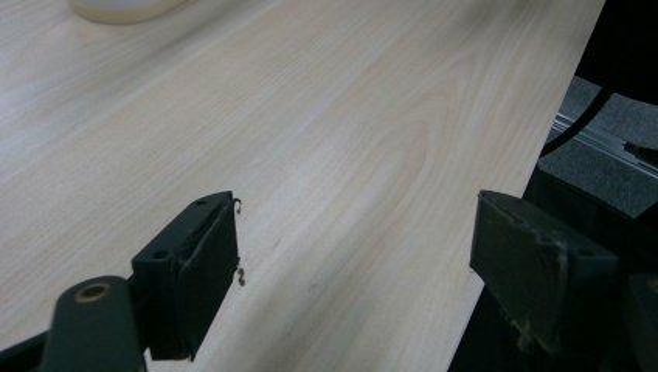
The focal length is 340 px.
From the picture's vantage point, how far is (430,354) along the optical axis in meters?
0.13

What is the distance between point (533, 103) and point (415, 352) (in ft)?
0.56

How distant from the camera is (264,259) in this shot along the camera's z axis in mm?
136

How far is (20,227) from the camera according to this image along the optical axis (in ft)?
0.43

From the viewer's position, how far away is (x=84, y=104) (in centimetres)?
16.7

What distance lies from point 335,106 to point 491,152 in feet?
0.29

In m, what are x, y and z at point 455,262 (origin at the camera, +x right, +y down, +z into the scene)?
(0.056, 0.034, 0.148)

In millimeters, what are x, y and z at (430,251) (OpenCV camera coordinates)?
(45, 29, 149)

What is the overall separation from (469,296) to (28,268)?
0.562ft

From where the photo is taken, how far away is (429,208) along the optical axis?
0.527 ft

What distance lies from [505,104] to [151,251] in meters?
0.21

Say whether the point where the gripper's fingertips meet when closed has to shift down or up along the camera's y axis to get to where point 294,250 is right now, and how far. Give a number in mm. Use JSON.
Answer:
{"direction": "down", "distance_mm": 19}

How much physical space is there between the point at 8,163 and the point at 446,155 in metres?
0.20

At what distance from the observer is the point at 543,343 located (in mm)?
68

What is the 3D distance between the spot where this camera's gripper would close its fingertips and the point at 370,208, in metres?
0.04

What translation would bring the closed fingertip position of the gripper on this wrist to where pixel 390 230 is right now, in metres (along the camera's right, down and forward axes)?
(0.018, 0.012, 0.038)

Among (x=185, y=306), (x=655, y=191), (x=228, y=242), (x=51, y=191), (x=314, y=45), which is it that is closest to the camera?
(x=185, y=306)

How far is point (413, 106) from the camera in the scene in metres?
0.20

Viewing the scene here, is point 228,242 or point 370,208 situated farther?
point 370,208

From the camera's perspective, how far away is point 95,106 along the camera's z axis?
0.549 feet

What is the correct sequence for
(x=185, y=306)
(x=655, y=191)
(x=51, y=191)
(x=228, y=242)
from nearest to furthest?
(x=185, y=306)
(x=228, y=242)
(x=51, y=191)
(x=655, y=191)

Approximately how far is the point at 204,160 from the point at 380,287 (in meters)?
0.10

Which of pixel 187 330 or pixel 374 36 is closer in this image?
pixel 187 330

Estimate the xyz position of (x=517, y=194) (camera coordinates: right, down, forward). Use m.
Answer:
(0.096, 0.004, 0.172)

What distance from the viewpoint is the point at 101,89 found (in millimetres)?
174

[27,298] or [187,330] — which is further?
[27,298]

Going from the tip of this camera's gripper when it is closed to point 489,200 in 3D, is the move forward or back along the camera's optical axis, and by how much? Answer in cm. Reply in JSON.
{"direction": "back", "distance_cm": 2.9}
